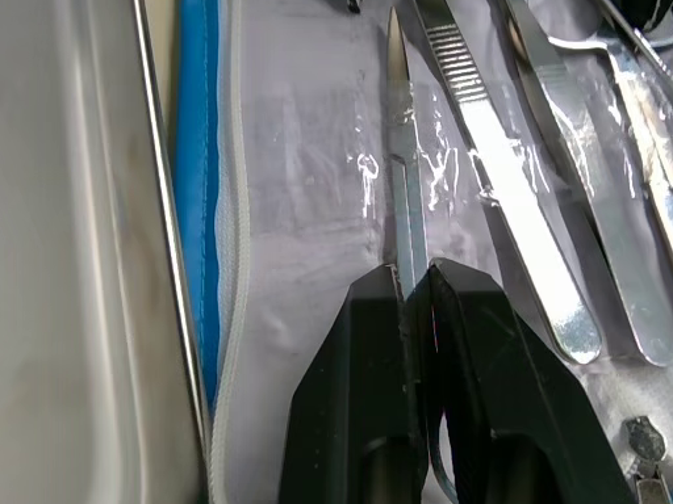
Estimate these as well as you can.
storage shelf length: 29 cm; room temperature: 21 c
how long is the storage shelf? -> the storage shelf is 29 cm long.
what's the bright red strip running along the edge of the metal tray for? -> the strip next to the metal tray is blue, not red, and the photo doesn't show what it's for.
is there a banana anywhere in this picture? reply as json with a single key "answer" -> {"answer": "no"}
i need the depth for pixel (554, 386) -> Maybe 64mm.
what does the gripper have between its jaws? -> a slim, pointed metal tool
